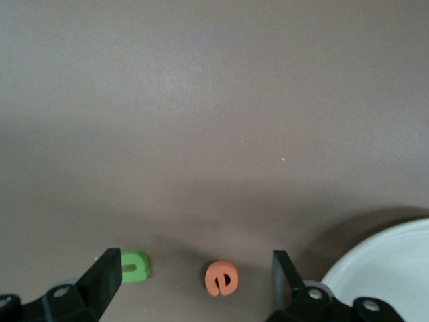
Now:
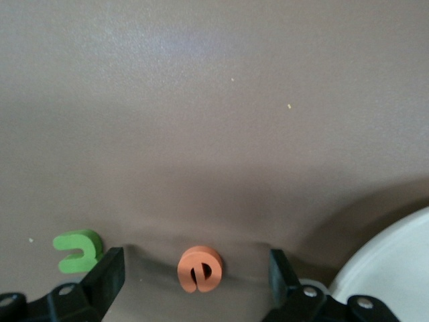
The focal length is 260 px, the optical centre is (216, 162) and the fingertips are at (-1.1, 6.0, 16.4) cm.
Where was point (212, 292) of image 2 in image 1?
[231, 295]
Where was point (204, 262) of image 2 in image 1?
[225, 273]
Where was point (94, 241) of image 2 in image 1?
[143, 259]
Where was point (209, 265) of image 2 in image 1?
[228, 275]
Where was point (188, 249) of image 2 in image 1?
[212, 262]
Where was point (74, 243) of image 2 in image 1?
[129, 260]
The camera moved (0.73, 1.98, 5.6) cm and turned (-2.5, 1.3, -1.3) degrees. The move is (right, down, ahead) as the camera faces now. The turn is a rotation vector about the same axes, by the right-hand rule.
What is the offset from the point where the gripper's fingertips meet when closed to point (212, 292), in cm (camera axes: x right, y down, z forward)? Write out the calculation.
In image 1: (231, 295)
Lens distortion: small, but the parallax is too slight for a reliable depth
Depth by eye ≈ 15.5 cm
Right of the camera = (x − centre x) × depth / focal length = (212 − 216) × 15.5 / 260 = -0.2 cm
Down from the camera = (y − centre y) × depth / focal length = (292 − 162) × 15.5 / 260 = 7.8 cm
Offset = (right, down, depth) − fingertips = (-0.2, 7.8, 15.5) − (-1.1, 6.0, 16.4) = (0.9, 1.8, -0.9) cm
Between the fingers? maybe
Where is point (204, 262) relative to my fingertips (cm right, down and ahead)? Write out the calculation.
In image 1: (225, 273)
Lens distortion: small
With the camera's turn undone = (225, 273) rotated by (2.5, -1.3, 1.3) degrees = (217, 260)
Disparity in x = 217 − 204 = 13 px
Pixels from centre = 217 − 216 = 1 px
Depth = (focal length × move right − pixels from centre × move ahead) / disparity = (260 × 0.73 − 1 × 5.6) / 13 = (189.8 − 5.6) / 13 = 184.2 / 13 = 14.2 cm
Right of the camera = (x − centre x) × depth / focal length = (204 − 216) × 14.2 / 260 = -0.7 cm
Down from the camera = (y − centre y) × depth / focal length = (262 − 162) × 14.2 / 260 = 5.5 cm
Offset = (right, down, depth) − fingertips = (-0.7, 5.5, 14.2) − (-1.1, 6.0, 16.4) = (0.4, -0.5, -2.2) cm
Between the fingers? yes
